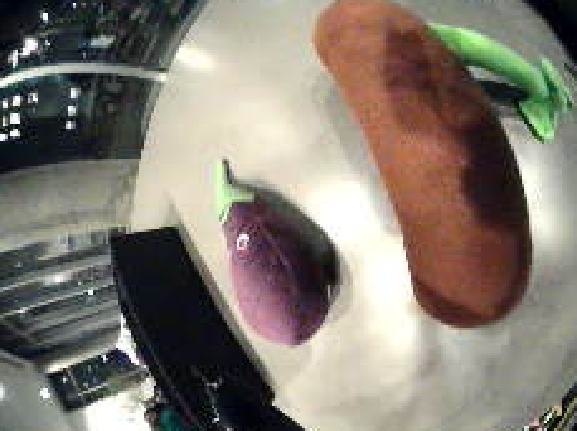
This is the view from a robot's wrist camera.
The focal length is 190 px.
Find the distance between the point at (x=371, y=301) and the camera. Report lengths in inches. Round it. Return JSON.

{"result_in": 6}

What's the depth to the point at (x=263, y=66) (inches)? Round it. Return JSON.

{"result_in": 8}

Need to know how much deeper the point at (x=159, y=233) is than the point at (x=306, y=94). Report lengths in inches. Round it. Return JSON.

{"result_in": 6}

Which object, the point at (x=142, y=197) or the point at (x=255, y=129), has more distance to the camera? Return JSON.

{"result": "point at (x=142, y=197)"}

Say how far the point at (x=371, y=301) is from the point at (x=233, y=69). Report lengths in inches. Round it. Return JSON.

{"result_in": 13}

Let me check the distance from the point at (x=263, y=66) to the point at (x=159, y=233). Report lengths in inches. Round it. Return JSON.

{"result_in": 13}

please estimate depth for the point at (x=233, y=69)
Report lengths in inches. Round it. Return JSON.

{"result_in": 9}

